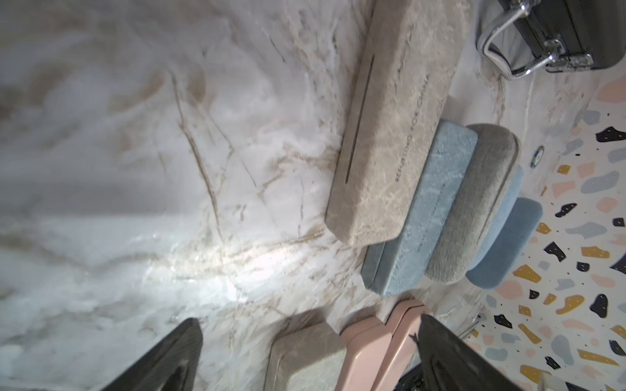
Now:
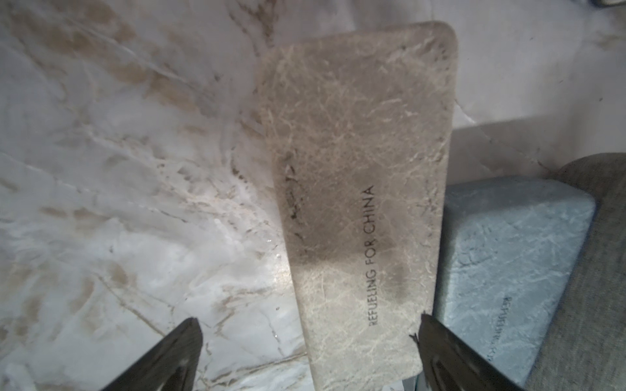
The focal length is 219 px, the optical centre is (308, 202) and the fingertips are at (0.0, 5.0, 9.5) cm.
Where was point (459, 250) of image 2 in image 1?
[439, 141]
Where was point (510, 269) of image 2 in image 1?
[449, 165]
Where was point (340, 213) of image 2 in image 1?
[414, 83]
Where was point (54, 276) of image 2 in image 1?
[114, 48]
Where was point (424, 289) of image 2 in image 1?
[421, 162]
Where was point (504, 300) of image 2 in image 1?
[442, 185]
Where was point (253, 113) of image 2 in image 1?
[359, 3]
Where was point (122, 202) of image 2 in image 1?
[243, 8]
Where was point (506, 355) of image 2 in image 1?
[432, 229]
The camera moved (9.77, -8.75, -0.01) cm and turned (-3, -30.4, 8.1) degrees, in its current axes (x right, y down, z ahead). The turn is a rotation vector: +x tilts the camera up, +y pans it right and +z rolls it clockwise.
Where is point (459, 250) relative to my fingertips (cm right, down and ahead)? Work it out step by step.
In image 1: (439, 141)
Lens distortion: small
With the camera's turn undone = (439, 141) rotated by (3, 30.4, -8.1) degrees = (691, 30)
Parallax in x = 691 − 459 = 232 px
Pixels from centre = 691 − 308 = 383 px
Depth = (focal length × move right − pixels from centre × move ahead) / parallax = (219 × 9.77 − 383 × (-0.01)) / 232 = (2139.63 − (-3.83)) / 232 = 2143.46 / 232 = 9.2 cm
Right of the camera ≈ 6.3 cm
Down from the camera ≈ 1.8 cm
Offset = (right, down, depth) − fingertips = (6.3, 1.8, 9.2) − (0.0, 5.0, 9.5) = (6.3, -3.2, -0.3) cm
Is that point where the fingertips would close? no
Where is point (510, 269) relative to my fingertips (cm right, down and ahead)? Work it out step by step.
In image 1: (449, 165)
Lens distortion: small
With the camera's turn undone = (449, 165) rotated by (3, 30.4, -8.1) degrees = (730, 66)
Parallax in x = 730 − 510 = 220 px
Pixels from centre = 730 − 308 = 422 px
Depth = (focal length × move right − pixels from centre × move ahead) / parallax = (219 × 9.77 − 422 × (-0.01)) / 220 = (2139.63 − (-4.22)) / 220 = 2143.85 / 220 = 9.7 cm
Right of the camera ≈ 9.0 cm
Down from the camera ≈ 2.8 cm
Offset = (right, down, depth) − fingertips = (9.0, 2.8, 9.7) − (0.0, 5.0, 9.5) = (9.0, -2.2, 0.2) cm
Is that point where the fingertips would close? no
